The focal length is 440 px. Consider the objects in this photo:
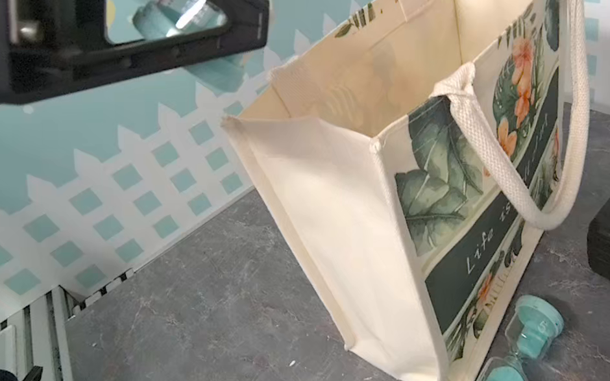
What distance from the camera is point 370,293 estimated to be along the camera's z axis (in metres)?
0.325

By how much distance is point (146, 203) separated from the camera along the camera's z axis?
2.471ft

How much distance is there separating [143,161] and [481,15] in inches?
21.02

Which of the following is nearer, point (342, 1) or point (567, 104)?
point (567, 104)

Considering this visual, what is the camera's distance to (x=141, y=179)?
28.99 inches

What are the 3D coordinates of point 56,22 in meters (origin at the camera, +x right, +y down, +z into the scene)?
(-0.069, -0.046, 0.147)

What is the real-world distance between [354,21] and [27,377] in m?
0.465

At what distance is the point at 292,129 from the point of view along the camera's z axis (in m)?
0.273

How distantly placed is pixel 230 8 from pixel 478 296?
0.293 meters

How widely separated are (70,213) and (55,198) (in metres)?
0.028

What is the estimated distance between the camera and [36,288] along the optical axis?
2.387 feet

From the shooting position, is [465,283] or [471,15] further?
[471,15]

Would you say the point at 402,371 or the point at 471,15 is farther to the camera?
the point at 471,15

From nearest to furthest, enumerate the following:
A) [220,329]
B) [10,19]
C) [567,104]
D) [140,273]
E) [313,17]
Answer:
[10,19] → [567,104] → [220,329] → [140,273] → [313,17]

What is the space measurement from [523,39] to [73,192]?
0.636 metres

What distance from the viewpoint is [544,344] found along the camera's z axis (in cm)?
34.8

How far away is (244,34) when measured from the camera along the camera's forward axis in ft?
0.542

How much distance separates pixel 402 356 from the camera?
13.99 inches

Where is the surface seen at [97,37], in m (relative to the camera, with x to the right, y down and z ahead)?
(-0.063, -0.046, 0.158)

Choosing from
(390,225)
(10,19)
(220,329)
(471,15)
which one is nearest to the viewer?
(10,19)

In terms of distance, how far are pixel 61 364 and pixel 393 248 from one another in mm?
508

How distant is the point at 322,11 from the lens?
2.505 ft

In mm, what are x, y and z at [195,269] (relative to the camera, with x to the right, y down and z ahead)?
(-138, 100, 642)
